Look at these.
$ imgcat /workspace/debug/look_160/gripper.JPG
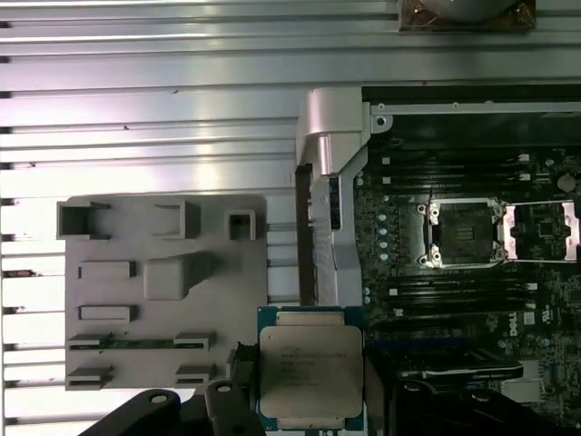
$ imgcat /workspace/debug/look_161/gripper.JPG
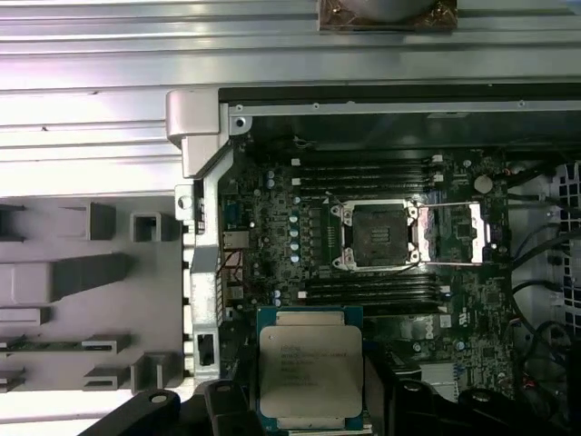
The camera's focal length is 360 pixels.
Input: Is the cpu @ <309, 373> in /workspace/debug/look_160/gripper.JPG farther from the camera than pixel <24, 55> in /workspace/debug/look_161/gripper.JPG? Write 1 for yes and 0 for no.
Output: 0
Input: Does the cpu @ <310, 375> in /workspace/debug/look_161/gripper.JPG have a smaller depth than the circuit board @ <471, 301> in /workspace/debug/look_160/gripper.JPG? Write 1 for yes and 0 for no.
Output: 1
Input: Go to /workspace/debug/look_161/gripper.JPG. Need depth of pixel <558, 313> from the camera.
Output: 40.0 centimetres
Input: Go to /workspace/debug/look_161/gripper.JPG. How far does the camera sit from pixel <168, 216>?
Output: 39.2 centimetres
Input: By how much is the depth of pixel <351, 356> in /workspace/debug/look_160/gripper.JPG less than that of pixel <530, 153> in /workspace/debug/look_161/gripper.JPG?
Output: 25.7 centimetres
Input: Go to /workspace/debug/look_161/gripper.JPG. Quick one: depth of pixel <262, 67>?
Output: 40.6 centimetres
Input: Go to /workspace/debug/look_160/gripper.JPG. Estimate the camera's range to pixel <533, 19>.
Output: 41.0 centimetres
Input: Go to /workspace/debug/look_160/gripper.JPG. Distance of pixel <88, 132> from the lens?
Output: 39.9 centimetres
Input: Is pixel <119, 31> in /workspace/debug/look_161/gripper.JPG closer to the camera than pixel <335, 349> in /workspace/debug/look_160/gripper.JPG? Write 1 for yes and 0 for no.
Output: 0
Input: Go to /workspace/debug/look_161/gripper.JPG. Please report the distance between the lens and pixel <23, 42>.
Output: 40.0 centimetres
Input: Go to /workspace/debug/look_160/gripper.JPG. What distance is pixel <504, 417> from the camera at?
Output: 9.7 centimetres
